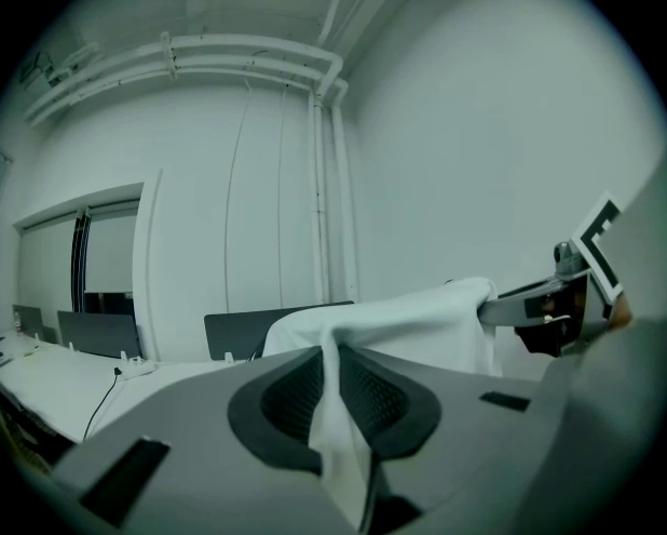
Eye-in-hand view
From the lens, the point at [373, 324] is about 4in away.
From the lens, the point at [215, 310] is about 29in away.
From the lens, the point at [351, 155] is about 47in away.
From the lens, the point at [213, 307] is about 29in away.
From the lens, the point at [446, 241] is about 28in away.
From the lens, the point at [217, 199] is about 31in away.
